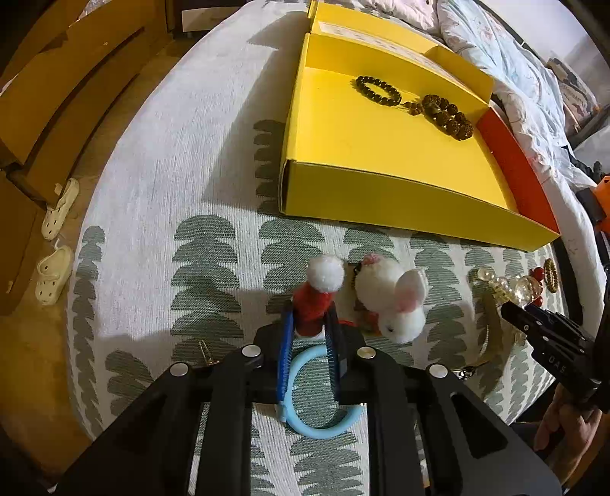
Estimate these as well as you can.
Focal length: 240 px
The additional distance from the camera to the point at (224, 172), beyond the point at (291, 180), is 40 mm.
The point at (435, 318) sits 176 mm from the camera.
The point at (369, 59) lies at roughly 245 mm from the camera.
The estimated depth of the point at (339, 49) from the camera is 235 mm.
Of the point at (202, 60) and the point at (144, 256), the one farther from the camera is the point at (202, 60).
